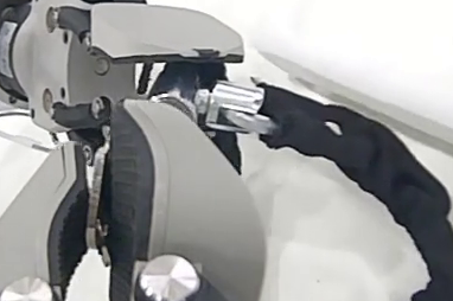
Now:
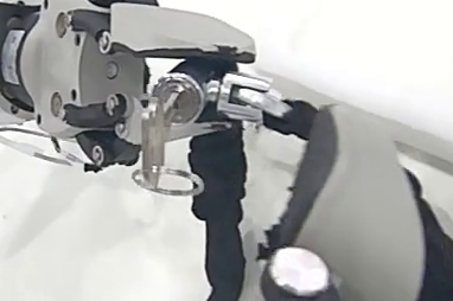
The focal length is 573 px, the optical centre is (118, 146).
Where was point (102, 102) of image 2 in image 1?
[88, 103]
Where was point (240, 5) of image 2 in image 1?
out of view
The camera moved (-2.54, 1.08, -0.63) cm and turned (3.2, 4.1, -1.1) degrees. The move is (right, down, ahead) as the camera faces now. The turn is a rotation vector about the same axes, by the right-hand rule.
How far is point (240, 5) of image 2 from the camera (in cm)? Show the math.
Match in image 1: out of view, so can't triangulate
Depth by eye ≈ 41.1 cm
